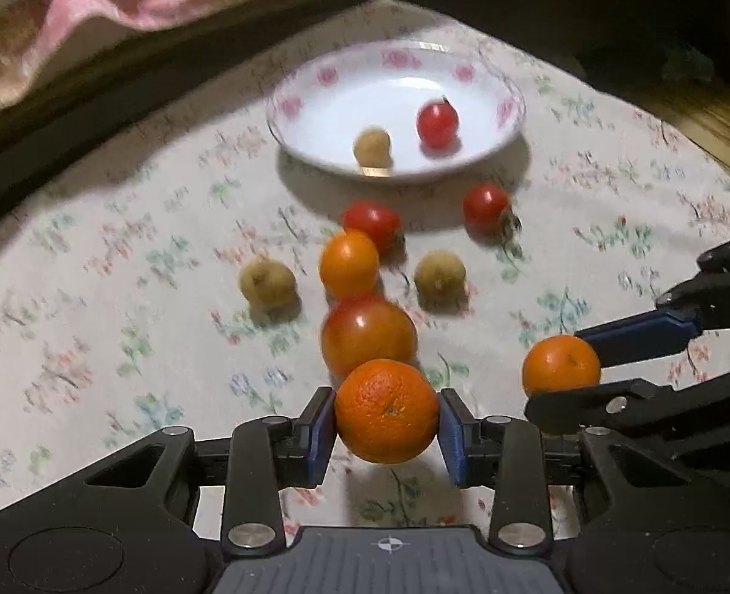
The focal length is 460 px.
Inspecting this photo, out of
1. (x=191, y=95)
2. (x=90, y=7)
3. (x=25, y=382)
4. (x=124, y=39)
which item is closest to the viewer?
(x=25, y=382)

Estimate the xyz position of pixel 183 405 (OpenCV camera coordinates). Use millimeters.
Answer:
(-91, 54, 211)

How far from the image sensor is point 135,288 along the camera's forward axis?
0.26 metres

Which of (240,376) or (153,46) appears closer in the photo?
(240,376)

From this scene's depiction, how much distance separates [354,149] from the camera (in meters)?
0.29

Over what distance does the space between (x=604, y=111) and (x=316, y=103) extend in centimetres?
24.6

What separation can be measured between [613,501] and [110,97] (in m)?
0.43

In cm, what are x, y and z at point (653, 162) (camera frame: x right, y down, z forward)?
(22.6, -10.7, 29.7)

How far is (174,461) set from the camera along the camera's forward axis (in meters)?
0.08

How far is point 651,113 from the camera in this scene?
84.3cm

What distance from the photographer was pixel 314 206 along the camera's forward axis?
11.36 inches

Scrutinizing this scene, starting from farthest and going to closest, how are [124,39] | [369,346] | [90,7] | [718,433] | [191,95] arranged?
[191,95]
[124,39]
[90,7]
[369,346]
[718,433]

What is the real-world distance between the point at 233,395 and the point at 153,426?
0.04 meters

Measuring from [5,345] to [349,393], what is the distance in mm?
258

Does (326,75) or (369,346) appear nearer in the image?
(369,346)

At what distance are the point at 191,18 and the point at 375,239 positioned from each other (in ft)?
0.84

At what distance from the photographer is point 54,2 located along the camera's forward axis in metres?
0.24

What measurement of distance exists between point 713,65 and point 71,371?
1542mm

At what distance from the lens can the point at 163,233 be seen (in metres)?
0.28

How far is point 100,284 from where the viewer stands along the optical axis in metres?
0.26

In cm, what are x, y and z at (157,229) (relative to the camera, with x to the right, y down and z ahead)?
(-14.3, -4.6, 28.8)

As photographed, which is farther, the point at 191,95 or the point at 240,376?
the point at 191,95

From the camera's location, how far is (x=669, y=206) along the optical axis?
0.879 feet
